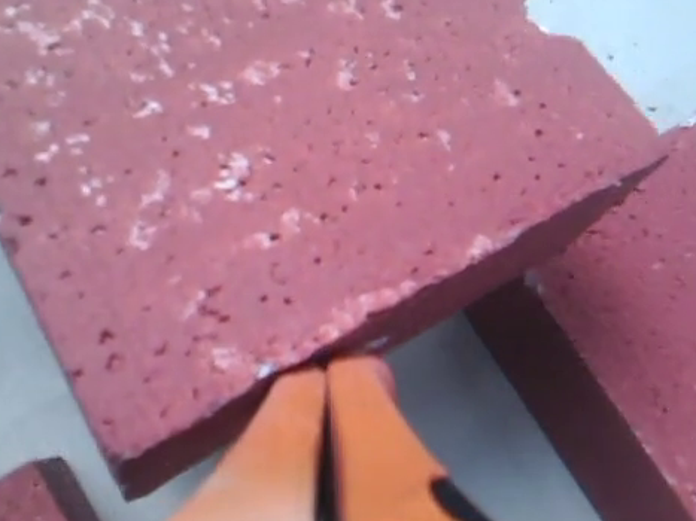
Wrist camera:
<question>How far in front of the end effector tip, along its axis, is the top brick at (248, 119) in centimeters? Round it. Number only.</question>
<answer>2</answer>
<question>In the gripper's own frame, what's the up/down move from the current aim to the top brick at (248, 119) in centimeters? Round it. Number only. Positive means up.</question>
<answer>+4</answer>
